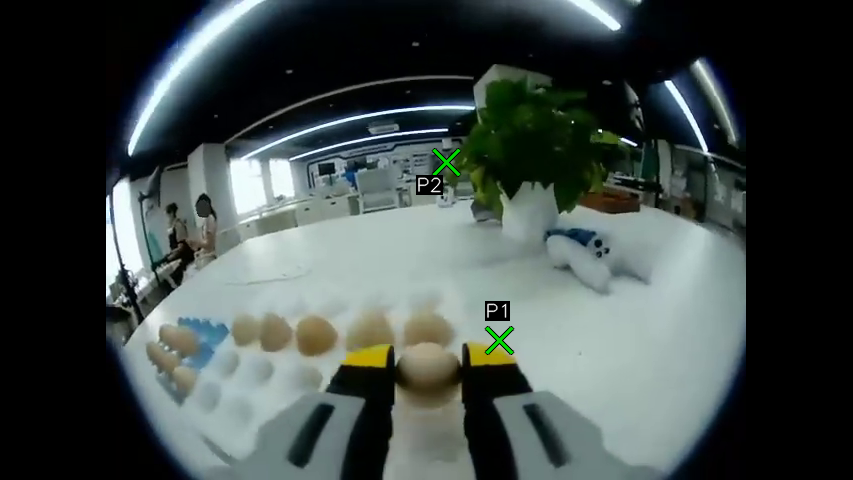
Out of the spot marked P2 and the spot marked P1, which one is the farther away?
The spot marked P2
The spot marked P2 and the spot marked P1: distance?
Roughly 327.5 cm
